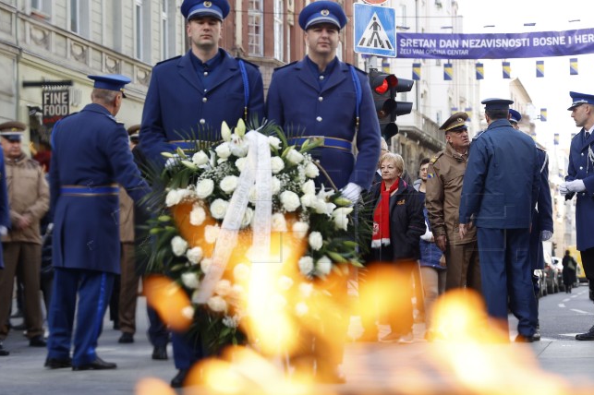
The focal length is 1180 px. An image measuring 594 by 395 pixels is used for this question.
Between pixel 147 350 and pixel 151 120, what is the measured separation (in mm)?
2556

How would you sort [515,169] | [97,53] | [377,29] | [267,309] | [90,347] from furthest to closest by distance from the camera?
[97,53] > [377,29] > [515,169] > [90,347] > [267,309]

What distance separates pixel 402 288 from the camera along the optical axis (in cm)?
983

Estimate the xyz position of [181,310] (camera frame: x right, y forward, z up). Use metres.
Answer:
(-0.52, 5.27, -0.51)

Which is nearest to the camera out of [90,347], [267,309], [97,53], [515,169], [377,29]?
[267,309]

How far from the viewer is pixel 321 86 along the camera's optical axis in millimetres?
6048

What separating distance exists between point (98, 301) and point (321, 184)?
7.61 feet

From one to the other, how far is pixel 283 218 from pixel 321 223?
0.24 meters

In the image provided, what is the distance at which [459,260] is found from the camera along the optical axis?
9.73 metres

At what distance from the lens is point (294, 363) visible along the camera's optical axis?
17.3 ft

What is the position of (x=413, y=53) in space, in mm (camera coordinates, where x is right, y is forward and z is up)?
(2829, 28645, 3514)

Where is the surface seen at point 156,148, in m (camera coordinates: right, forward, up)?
(-0.69, 5.80, 0.24)

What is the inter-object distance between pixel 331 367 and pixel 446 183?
5005 mm

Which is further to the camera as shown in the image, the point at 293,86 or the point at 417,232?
the point at 417,232

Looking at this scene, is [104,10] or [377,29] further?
[104,10]

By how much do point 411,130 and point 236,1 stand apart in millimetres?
24704

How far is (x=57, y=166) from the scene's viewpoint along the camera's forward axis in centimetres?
736

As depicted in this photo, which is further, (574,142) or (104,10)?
(104,10)

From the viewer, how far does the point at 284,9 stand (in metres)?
44.3

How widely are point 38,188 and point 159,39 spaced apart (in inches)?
868

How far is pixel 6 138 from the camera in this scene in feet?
35.5

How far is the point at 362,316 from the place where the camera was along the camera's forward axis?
9.21 m

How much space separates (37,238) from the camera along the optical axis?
10439 mm
